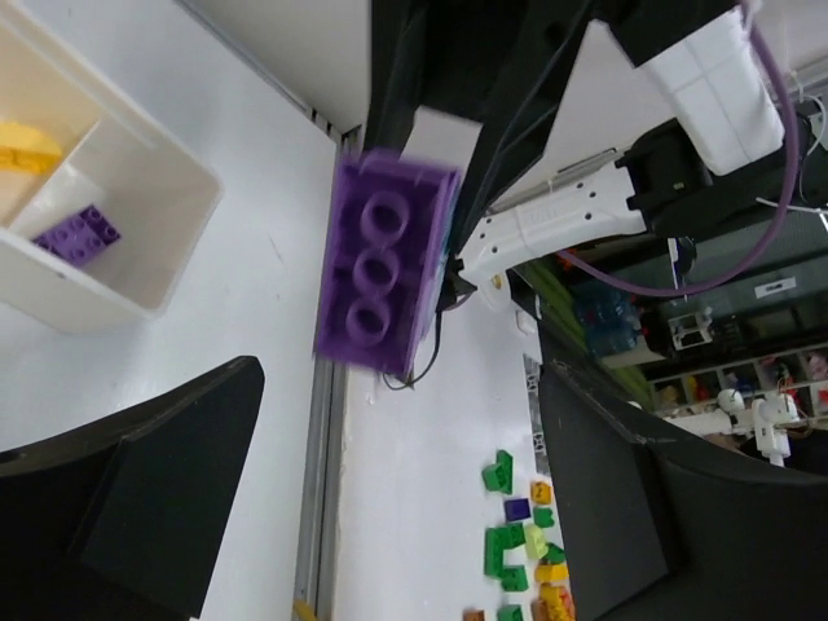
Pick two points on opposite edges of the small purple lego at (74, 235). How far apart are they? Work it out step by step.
True span ≈ 3.2 cm
Edge pixels: (64, 220), (90, 259)
Apparent span = √((90 - 64)² + (259 - 220)²) = 47 px
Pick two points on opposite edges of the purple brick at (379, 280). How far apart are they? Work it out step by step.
True span ≈ 6.2 cm
Edge pixels: (364, 365), (401, 160)
Apparent span = √((401 - 364)² + (365 - 160)²) = 208 px
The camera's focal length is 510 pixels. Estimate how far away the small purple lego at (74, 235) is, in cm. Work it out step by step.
Distance = focal length × true span / apparent span = 510 × 3.2 / 47 = 34.7 cm
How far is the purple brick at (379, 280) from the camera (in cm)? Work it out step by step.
Distance = focal length × true span / apparent span = 510 × 6.2 / 208 = 15.2 cm
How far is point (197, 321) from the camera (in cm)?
45.2
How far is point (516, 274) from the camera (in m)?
1.124
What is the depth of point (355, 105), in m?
0.738
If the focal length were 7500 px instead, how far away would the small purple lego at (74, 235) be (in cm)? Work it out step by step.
Distance = focal length × true span / apparent span = 7500 × 3.2 / 47 = 510.6 cm
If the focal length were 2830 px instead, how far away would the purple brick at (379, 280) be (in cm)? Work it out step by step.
Distance = focal length × true span / apparent span = 2830 × 6.2 / 208 = 84.4 cm
